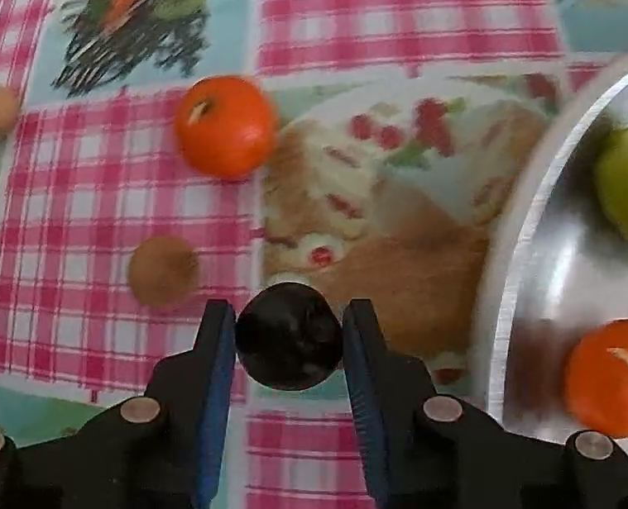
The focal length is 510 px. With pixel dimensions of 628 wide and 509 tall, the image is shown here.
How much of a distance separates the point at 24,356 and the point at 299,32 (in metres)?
0.182

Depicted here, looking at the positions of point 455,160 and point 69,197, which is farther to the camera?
point 69,197

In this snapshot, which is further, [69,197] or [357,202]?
[69,197]

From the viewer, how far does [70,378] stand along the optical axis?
0.186 m

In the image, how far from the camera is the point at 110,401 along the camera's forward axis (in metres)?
0.181

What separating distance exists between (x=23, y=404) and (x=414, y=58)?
218 mm

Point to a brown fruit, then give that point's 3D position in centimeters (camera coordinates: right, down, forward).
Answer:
[164,270], at (-5.0, 0.6, 16.5)

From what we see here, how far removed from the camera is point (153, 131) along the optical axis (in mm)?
199

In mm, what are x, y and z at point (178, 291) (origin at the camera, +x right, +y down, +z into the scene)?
(-45, 13, 166)

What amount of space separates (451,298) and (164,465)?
12.1 cm

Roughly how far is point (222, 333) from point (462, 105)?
12.8 cm

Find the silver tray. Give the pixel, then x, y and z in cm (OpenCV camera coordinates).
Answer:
[501, 270], at (5.2, 0.6, 13.5)

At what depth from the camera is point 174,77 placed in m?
0.202

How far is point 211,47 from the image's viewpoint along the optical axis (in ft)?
0.663

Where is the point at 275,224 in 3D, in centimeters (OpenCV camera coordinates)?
(-1.4, -1.1, 18.4)

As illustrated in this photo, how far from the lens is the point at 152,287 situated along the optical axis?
166 mm

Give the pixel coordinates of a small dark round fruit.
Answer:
(288, 349)

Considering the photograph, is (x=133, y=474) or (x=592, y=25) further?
(x=592, y=25)

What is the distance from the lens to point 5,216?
20.6cm

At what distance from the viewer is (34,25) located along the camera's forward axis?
22.6 centimetres
